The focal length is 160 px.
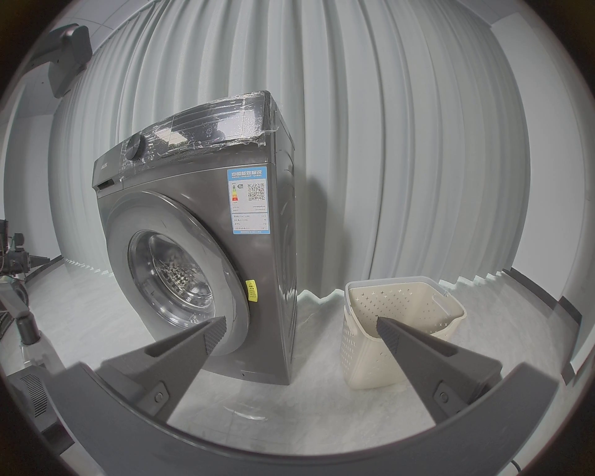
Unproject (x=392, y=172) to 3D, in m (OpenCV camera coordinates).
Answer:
(0.487, -0.334, 0.718)

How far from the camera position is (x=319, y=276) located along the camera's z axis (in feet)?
3.015

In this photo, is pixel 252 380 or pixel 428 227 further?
pixel 428 227

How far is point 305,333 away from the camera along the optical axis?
0.721 m

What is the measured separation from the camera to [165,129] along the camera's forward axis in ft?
0.701

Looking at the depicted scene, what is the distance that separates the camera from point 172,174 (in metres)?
0.240

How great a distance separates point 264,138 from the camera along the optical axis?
21.3 cm

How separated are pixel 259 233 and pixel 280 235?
1.72 inches

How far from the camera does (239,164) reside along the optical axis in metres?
0.232

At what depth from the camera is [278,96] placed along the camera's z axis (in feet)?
1.958

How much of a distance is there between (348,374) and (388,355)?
195 millimetres

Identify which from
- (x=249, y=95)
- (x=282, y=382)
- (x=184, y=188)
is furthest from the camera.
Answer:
(x=282, y=382)

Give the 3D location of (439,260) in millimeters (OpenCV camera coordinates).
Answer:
(944, 156, 854)

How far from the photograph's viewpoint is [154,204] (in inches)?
10.18

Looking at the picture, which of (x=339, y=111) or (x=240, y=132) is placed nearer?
(x=240, y=132)

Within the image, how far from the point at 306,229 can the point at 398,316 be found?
0.611 m

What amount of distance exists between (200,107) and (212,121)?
49mm

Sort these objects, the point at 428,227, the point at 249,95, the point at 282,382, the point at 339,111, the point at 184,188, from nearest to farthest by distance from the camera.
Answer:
the point at 249,95
the point at 184,188
the point at 282,382
the point at 339,111
the point at 428,227

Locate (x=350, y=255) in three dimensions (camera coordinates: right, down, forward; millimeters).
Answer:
(307, 104, 902)

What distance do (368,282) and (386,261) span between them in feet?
1.352

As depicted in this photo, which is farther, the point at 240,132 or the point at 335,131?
the point at 335,131

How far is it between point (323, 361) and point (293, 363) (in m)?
0.122
